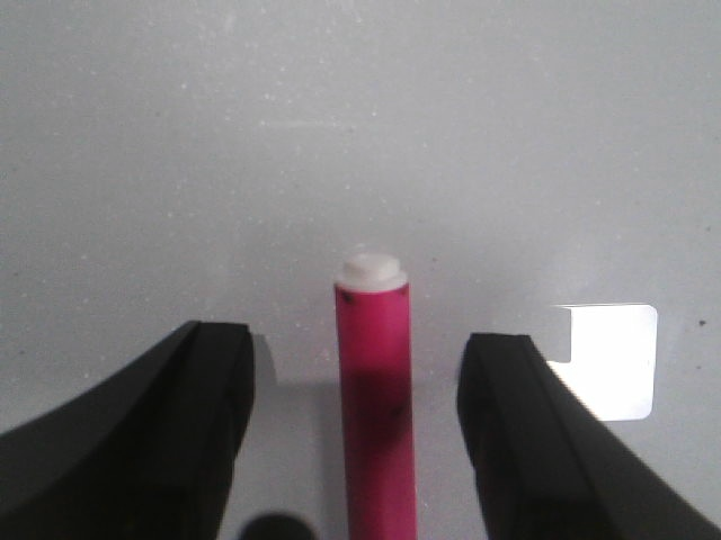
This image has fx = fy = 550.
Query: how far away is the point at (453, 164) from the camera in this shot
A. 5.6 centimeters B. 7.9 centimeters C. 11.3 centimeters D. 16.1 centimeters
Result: C
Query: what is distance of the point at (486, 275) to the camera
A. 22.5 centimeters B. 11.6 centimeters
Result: B
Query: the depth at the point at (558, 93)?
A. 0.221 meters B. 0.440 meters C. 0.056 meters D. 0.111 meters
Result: D
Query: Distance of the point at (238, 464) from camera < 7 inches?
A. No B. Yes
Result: B
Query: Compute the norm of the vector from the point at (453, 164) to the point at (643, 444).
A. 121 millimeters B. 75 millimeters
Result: B
